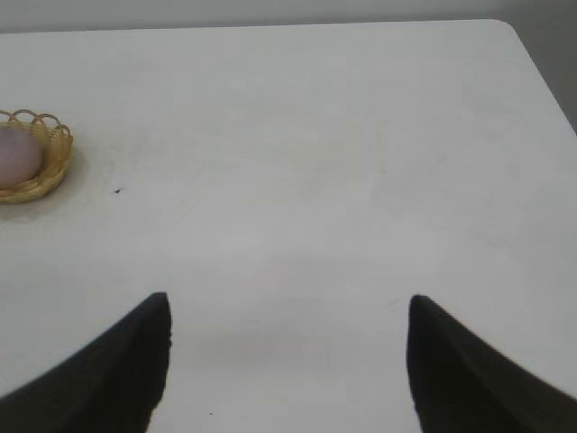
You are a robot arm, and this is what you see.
foreground pick, the spot at pixel (487, 315) vs the spot at pixel (261, 64): spot at pixel (487, 315)
distance the spot at pixel (206, 104) to the spot at pixel (370, 98) (m): 0.180
the spot at pixel (206, 104) distance from lens (m): 0.509
depth reading for the spot at pixel (347, 103) (m): 0.504
depth at the spot at pixel (459, 67) (m): 0.537
straight-line distance the spot at pixel (403, 50) to the spot at pixel (347, 103) (m): 0.121
distance camera to the spot at pixel (403, 50) (m): 0.561
depth of the spot at pixel (370, 98) (m): 0.507
